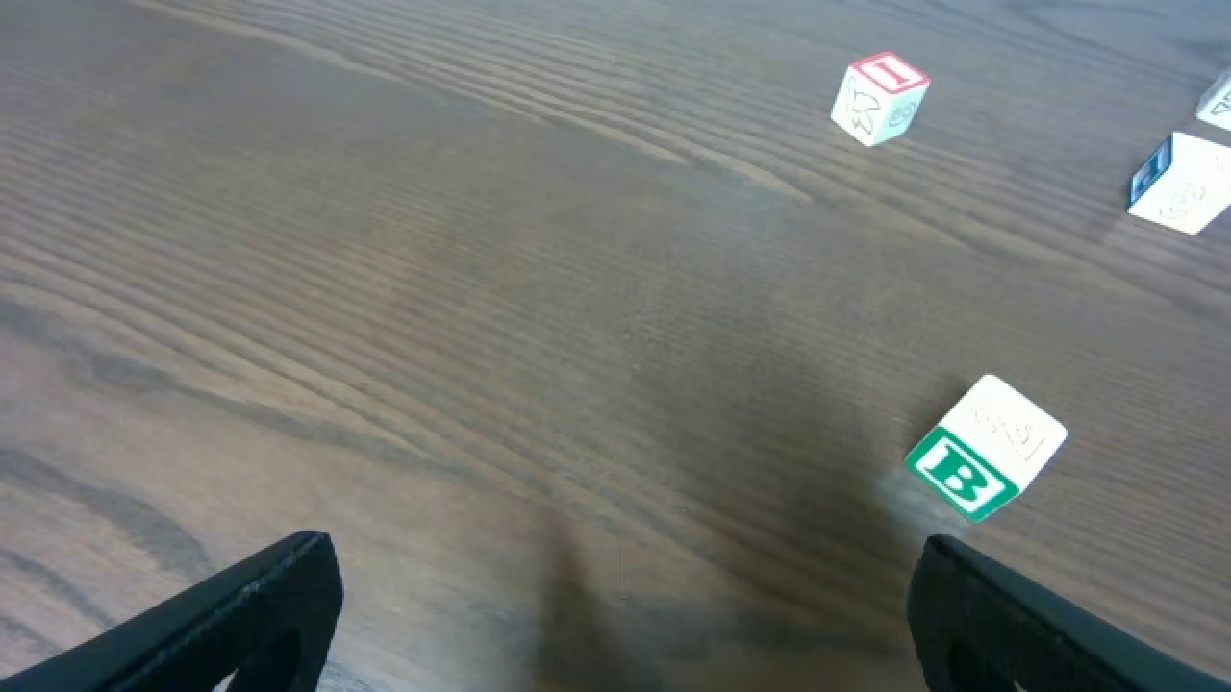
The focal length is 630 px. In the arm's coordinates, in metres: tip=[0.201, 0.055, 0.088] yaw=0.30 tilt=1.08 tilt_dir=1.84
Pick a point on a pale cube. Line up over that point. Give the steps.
Pale cube: at (981, 458)
Where the gripper would land: (594, 669)
Gap right in the picture ≈ 0.116 m
Gap up in the picture ≈ 0.055 m
Picture right, in the arm's axes = (cos(yaw), sin(yaw)) = (cos(0.30), sin(0.30)) = (0.955, 0.296)
Picture up, in the arm's axes = (-sin(yaw), cos(yaw)) = (-0.296, 0.955)
Move = gap right * picture right + gap up * picture up = 0.116 * (0.955, 0.296) + 0.055 * (-0.296, 0.955) = (0.095, 0.087) m
Goal = tip + move = (0.201, 0.055) + (0.095, 0.087) = (0.296, 0.142) m
Length of the move = sqrt(0.095^2 + 0.087^2) = 0.129 m
Lined up to begin with (within 0.02 m)? 0.129 >= 0.02, so no
